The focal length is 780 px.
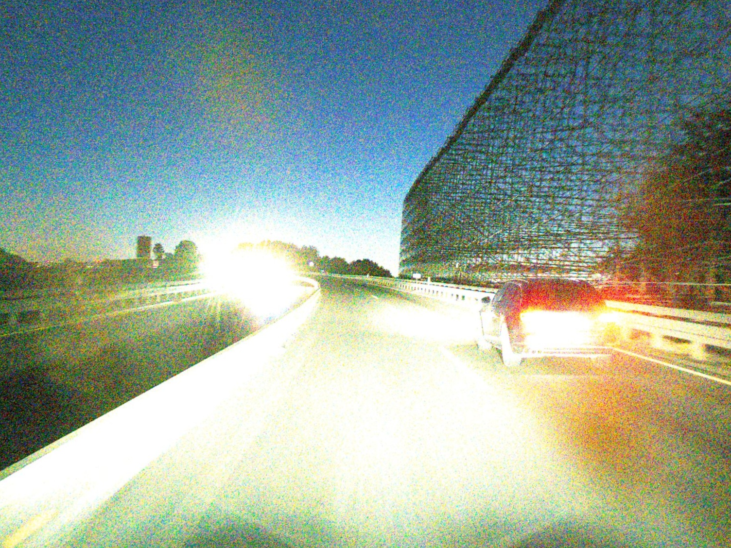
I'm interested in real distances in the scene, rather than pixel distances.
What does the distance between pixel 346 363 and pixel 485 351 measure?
3506 mm

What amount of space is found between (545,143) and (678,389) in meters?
39.2

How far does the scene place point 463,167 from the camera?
79.0m

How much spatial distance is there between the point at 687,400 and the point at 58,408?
24.6ft

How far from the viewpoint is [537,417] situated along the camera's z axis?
8.39m

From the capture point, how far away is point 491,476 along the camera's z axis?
19.5 feet

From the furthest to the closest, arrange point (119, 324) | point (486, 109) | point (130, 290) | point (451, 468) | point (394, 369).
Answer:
point (486, 109), point (130, 290), point (119, 324), point (394, 369), point (451, 468)

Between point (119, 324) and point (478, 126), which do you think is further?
point (478, 126)

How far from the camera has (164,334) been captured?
19.1 metres

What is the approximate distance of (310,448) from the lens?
690 centimetres

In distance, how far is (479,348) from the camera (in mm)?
16135

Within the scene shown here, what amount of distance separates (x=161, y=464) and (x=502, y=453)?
112 inches

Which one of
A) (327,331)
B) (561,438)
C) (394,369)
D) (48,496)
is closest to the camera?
(48,496)

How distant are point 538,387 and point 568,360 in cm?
117

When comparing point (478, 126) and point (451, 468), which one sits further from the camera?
point (478, 126)

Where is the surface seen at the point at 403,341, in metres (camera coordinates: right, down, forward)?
(0.86, 1.44, 17.64)

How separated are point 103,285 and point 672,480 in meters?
25.2

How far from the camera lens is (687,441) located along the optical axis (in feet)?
24.0

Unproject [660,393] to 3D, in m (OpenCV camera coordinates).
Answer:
(3.86, 1.49, 10.12)

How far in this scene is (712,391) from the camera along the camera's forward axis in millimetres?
10362

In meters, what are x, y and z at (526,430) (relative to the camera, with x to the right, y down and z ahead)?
(1.58, 1.47, 7.67)

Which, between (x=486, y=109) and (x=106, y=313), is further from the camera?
(x=486, y=109)

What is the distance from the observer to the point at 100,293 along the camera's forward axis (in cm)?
2670
